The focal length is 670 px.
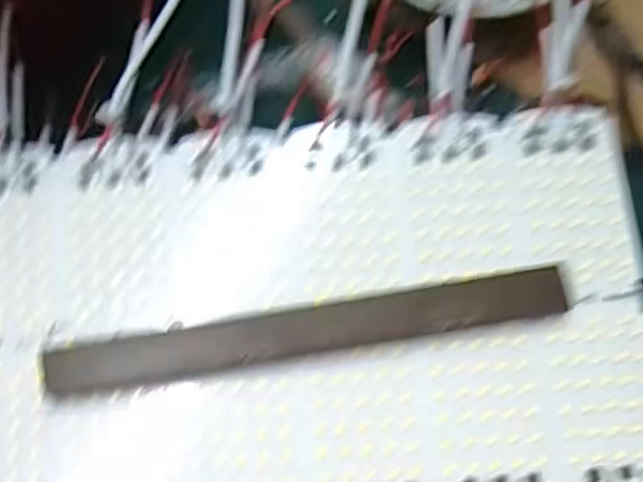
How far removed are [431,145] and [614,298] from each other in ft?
0.34

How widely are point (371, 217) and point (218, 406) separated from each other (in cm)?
10.6

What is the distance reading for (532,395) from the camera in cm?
27.2

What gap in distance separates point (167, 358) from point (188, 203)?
71mm

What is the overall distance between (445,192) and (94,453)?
187 mm

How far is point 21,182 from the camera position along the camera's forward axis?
0.989 ft

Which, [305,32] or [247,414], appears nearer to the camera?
[247,414]

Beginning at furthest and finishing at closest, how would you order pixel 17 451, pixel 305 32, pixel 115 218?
1. pixel 305 32
2. pixel 115 218
3. pixel 17 451

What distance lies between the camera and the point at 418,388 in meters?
0.27

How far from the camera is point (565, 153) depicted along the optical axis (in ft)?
1.03

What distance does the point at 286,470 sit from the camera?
10.07 inches

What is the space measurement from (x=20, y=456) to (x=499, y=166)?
0.24m

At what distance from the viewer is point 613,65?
0.41 meters

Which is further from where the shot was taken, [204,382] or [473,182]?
[473,182]

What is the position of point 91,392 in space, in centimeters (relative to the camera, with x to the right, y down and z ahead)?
(-9.5, 6.2, 26.8)

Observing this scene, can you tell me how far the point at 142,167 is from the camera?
30.6cm

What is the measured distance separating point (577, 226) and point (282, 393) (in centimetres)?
14.9

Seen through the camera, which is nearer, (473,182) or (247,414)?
(247,414)

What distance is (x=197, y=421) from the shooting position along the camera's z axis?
0.26m

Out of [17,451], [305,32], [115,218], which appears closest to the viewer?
[17,451]

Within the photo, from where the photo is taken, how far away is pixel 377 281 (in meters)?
0.29

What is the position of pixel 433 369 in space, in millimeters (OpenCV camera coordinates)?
(46, 53, 274)

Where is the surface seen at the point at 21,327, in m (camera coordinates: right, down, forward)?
(-0.128, 0.037, 0.279)
